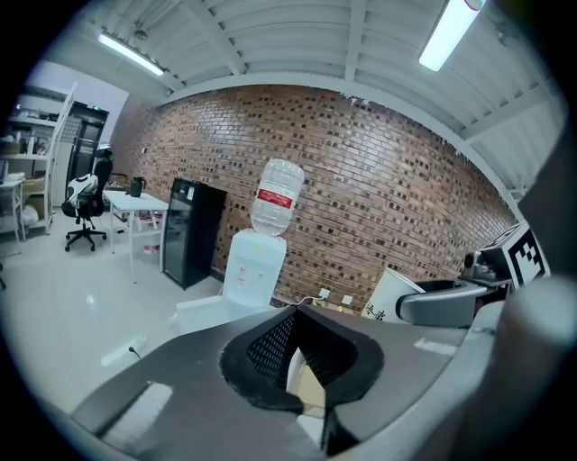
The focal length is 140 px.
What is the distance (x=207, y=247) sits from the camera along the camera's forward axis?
1.28 metres

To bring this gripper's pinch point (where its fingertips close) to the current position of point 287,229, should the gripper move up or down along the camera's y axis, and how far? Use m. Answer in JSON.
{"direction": "up", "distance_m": 0.072}

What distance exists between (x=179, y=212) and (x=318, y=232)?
1.24 metres

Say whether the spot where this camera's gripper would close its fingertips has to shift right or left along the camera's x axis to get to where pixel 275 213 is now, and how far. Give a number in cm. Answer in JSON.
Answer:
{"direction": "left", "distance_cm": 9.0}

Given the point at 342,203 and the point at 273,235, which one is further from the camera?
the point at 342,203

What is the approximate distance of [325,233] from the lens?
46.44 inches

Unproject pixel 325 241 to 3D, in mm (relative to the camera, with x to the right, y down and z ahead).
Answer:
(312, 95, 1186)

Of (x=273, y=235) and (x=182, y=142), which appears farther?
(x=182, y=142)

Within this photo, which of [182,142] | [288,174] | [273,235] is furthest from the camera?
[182,142]

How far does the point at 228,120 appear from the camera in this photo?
1.23 meters

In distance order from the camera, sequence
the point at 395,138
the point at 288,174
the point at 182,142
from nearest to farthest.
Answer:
the point at 288,174, the point at 395,138, the point at 182,142

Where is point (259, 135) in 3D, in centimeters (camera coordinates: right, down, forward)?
(-32.0, -97.0, 118.6)

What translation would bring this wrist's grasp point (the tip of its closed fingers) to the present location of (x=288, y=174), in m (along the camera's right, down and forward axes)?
(-0.022, -0.347, 0.556)

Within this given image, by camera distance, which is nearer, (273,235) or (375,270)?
(273,235)

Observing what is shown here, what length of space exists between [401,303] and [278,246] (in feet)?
2.13

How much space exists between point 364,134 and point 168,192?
2489mm

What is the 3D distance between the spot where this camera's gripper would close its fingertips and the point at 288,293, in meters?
1.33

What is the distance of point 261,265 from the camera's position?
0.69 metres

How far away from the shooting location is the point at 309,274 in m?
1.24

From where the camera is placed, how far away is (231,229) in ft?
4.42

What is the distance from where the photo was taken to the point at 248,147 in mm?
1221

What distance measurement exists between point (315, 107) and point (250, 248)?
143.2cm

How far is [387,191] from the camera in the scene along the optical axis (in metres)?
1.04

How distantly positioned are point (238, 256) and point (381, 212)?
1.19m

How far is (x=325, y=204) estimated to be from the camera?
1151 mm

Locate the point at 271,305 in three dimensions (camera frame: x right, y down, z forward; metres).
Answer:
(-0.203, 0.797, 1.334)

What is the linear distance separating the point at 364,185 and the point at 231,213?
130.5 centimetres
